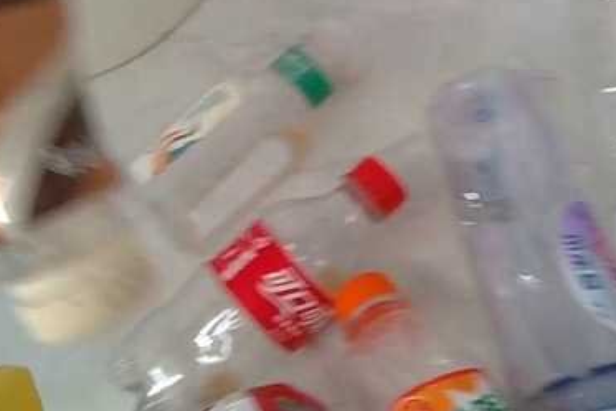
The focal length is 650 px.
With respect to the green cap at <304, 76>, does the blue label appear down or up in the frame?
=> down
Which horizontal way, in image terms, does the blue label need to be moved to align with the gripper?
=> left
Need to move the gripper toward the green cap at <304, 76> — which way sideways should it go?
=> left
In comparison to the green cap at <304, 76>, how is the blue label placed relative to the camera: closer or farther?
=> closer
